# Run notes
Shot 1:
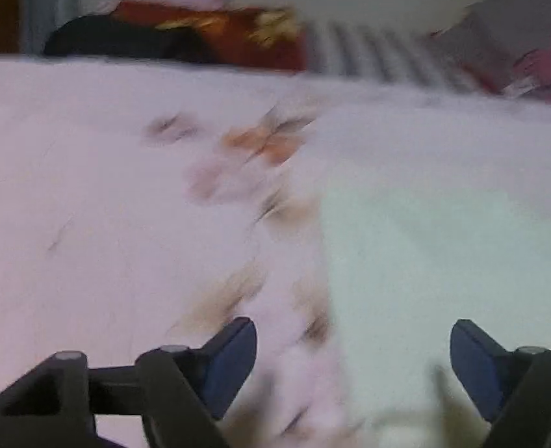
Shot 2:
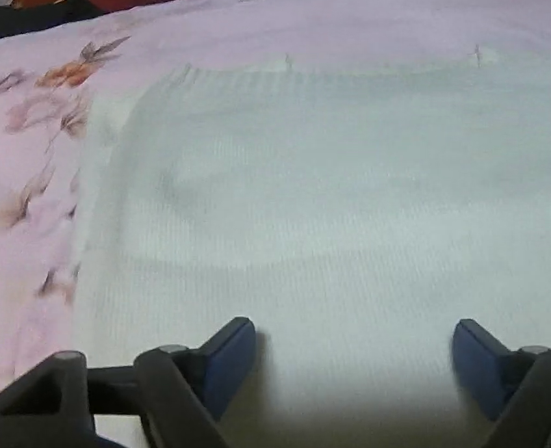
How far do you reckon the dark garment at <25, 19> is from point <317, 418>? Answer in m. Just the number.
1.084
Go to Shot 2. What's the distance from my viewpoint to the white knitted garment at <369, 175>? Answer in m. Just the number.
0.232
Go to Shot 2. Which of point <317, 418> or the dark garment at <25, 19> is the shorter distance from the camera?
point <317, 418>
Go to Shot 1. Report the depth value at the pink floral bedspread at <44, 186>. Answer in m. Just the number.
0.274
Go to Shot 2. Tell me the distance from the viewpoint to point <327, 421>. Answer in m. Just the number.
0.147
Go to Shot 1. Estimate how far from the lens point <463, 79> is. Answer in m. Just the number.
1.281
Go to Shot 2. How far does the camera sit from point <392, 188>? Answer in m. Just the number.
0.224
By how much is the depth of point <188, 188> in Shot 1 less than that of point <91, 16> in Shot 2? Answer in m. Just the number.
0.672
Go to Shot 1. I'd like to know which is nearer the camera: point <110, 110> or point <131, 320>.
point <131, 320>
